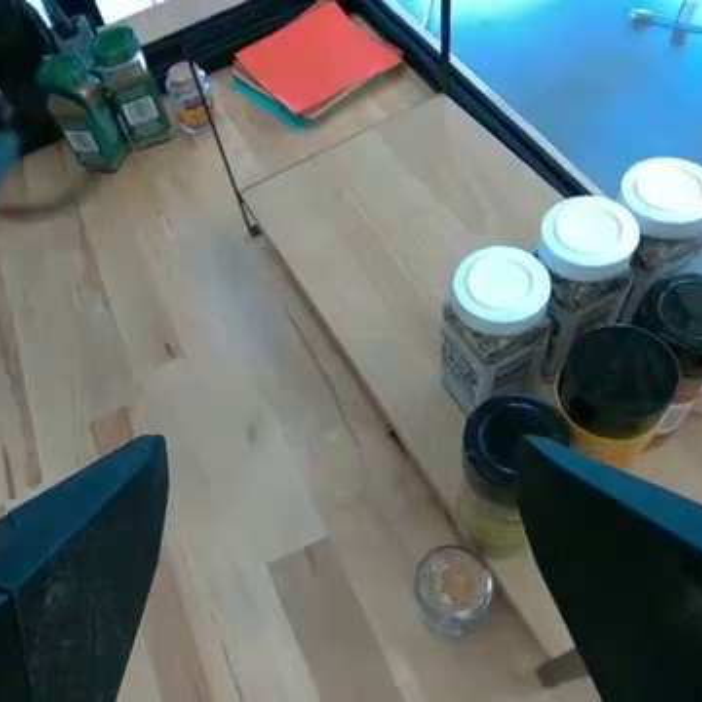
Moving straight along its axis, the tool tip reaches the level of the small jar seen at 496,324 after 18.2 cm.
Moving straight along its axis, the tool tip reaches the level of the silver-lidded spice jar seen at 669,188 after 22.2 cm.
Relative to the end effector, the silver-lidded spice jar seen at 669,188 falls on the right.
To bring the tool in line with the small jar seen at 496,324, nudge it right.
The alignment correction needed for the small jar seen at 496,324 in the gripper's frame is 8.7 cm right and 3.5 cm down.
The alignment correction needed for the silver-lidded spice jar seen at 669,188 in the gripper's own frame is 17.9 cm right and 2.3 cm up.
